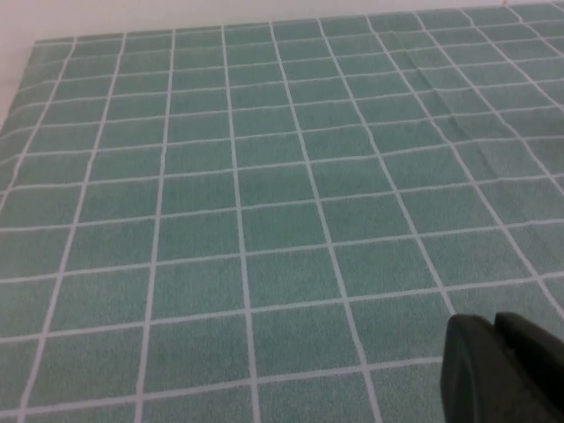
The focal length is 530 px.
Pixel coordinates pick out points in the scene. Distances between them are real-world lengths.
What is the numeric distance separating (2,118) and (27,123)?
58 mm

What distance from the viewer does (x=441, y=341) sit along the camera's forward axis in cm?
24.9

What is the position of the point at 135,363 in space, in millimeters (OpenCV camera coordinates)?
(-68, 67, 248)

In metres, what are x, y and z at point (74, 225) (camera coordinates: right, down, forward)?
(-0.126, 0.005, 0.325)

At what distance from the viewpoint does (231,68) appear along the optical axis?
48.9cm

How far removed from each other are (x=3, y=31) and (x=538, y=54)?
0.525 meters

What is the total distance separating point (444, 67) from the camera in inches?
18.53

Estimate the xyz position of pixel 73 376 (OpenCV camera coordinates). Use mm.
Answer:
(-95, 72, 244)

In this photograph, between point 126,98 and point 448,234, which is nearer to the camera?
point 448,234

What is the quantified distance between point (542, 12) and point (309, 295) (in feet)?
1.514

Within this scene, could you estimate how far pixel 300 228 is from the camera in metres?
0.315

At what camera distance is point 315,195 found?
33.9 cm

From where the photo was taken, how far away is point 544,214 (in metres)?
0.313

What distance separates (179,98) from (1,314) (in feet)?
0.776

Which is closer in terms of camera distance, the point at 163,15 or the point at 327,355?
the point at 327,355

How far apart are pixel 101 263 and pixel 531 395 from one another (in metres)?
0.258

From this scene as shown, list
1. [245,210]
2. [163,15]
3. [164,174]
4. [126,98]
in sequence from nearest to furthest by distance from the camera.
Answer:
[245,210], [164,174], [126,98], [163,15]

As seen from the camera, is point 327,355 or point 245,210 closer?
point 327,355

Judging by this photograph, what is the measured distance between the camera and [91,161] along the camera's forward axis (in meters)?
0.379

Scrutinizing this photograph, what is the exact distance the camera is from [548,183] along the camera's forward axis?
1.098 ft

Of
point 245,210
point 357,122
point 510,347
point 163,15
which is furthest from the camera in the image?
point 163,15

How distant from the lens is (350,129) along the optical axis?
0.398 metres

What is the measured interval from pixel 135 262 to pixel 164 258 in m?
0.016
